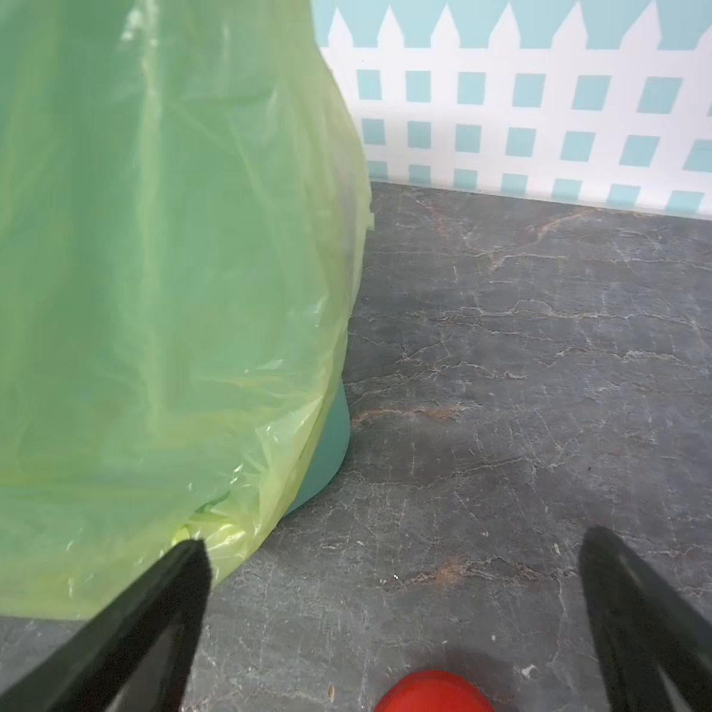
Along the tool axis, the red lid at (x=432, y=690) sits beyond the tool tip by 3 cm.
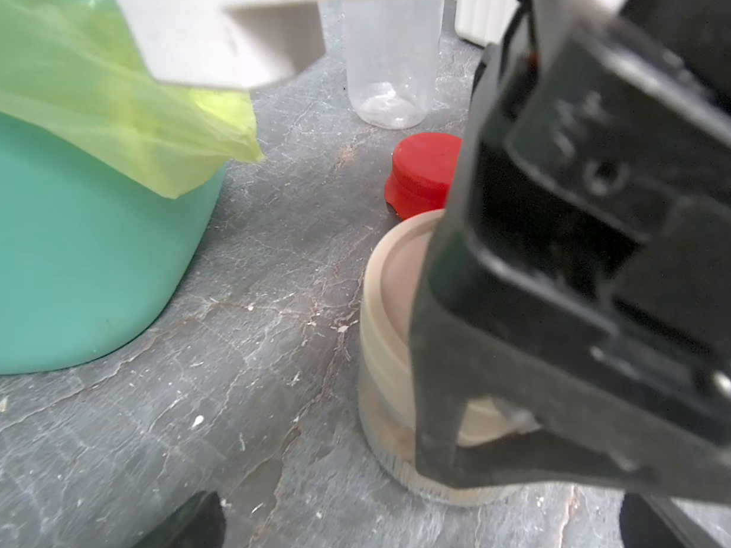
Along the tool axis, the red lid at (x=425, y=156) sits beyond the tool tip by 20 cm.
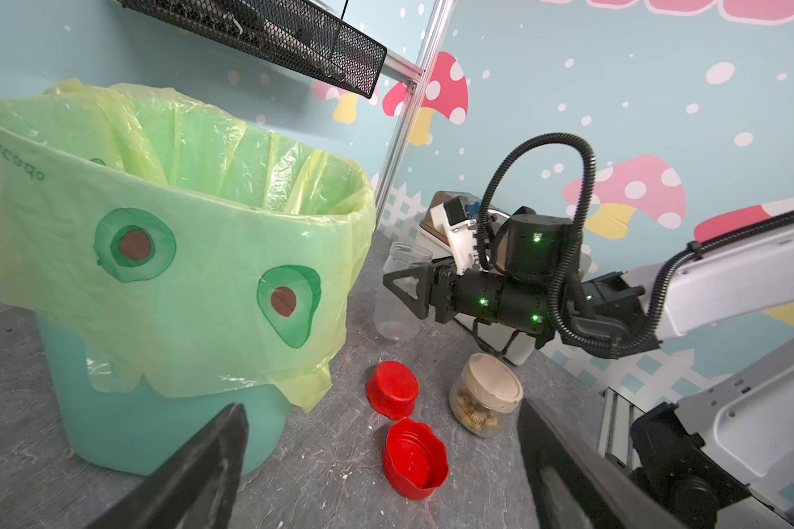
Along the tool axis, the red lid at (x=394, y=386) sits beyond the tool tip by 22 cm.
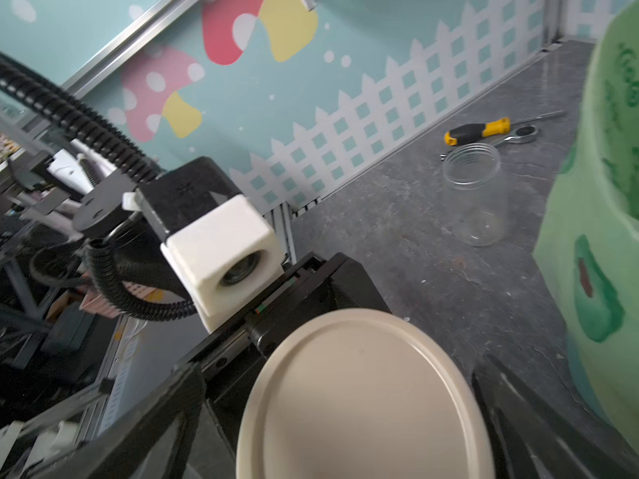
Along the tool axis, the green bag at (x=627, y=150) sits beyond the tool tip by 11 cm.
